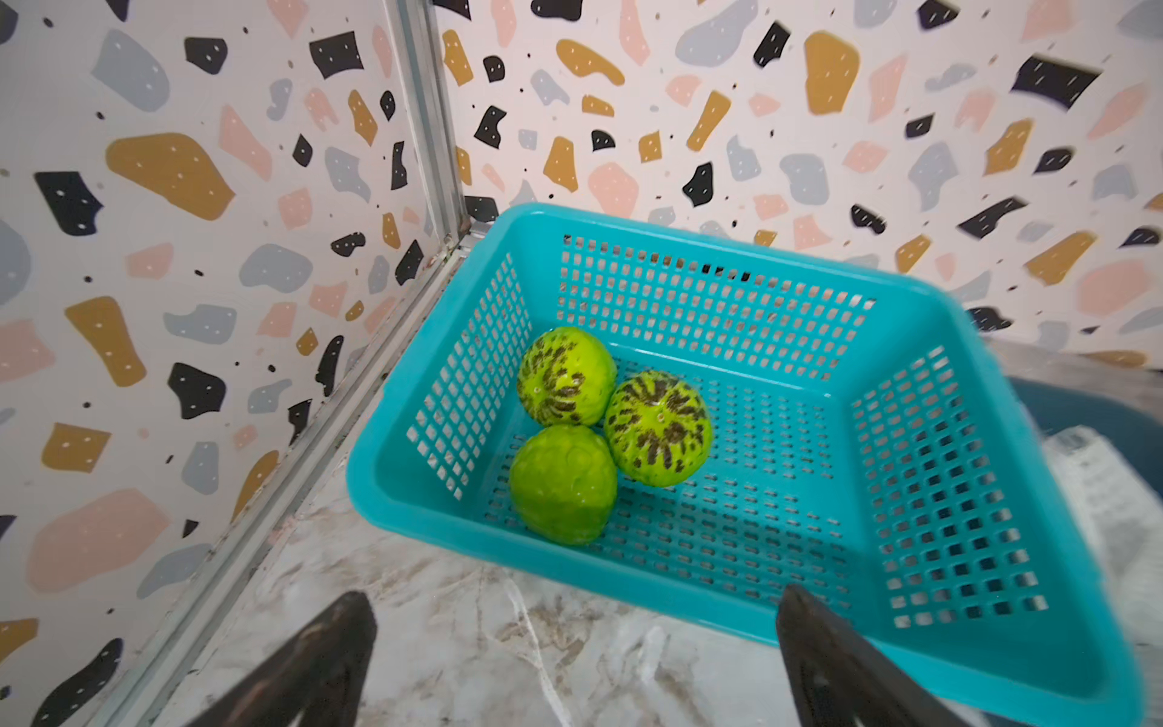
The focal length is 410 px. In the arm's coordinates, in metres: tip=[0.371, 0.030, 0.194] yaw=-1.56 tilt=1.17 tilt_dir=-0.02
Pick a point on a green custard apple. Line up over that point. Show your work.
Green custard apple: pixel (660, 435)
Going straight down, the gripper lands at: (550, 689)
Gap right in the image: about 0.063 m
Gap up in the image: about 0.118 m
Image right, in the arm's axes = (cos(yaw), sin(yaw)) = (cos(-1.56), sin(-1.56)) = (0.011, -1.000)
Image up, in the arm's axes = (-sin(yaw), cos(yaw)) = (1.000, 0.011)
Move = gap right * image right + gap up * image up = 0.063 * (0.011, -1.000) + 0.118 * (1.000, 0.011) = (0.119, -0.062) m
Goal = tip + move = (0.371, 0.030) + (0.119, -0.062) = (0.490, -0.032) m
Length of the move = sqrt(0.119^2 + (-0.062)^2) = 0.134 m
Lined up before moving (within 0.02 m)? 0.134 >= 0.02, so no
